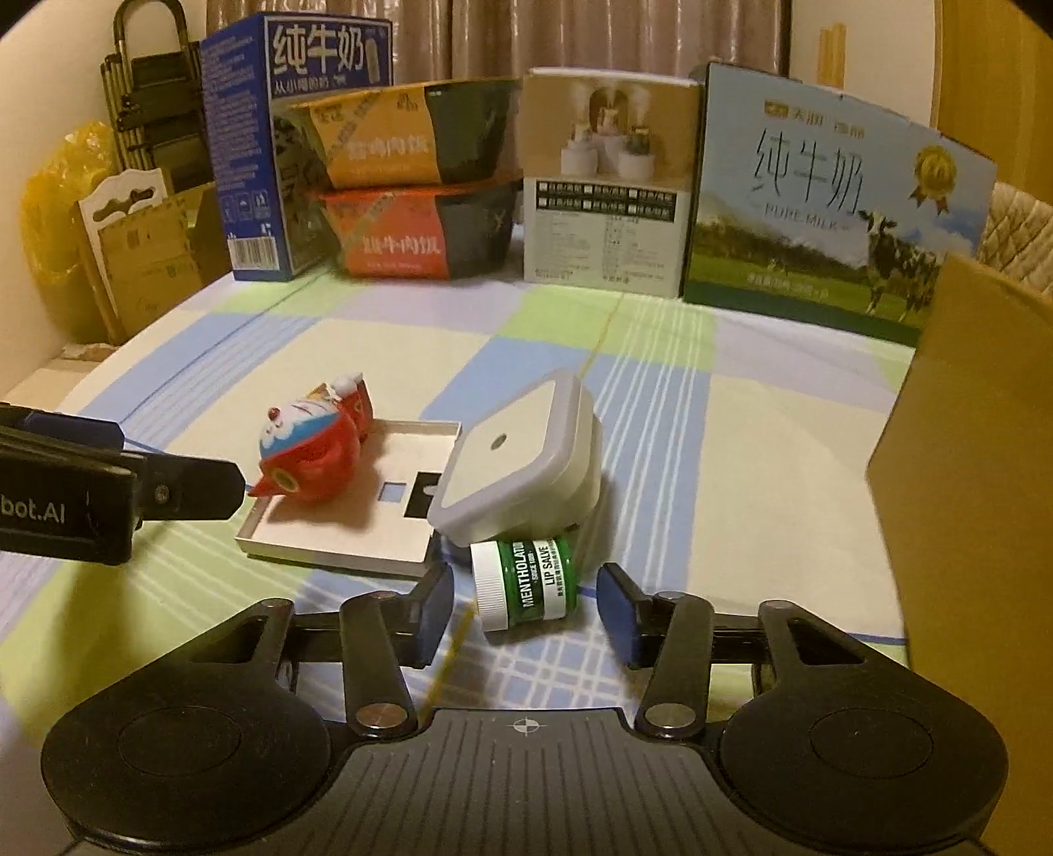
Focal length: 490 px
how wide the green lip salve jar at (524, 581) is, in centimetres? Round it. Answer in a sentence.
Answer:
Edge to edge, the green lip salve jar at (524, 581) spans 3 centimeters.
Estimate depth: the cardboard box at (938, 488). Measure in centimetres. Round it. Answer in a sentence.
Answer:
Seen from the camera, the cardboard box at (938, 488) lies at a depth of 14 centimeters.
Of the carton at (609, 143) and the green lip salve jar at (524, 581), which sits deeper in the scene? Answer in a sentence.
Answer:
Between the carton at (609, 143) and the green lip salve jar at (524, 581), the one lying at greater depth is the carton.
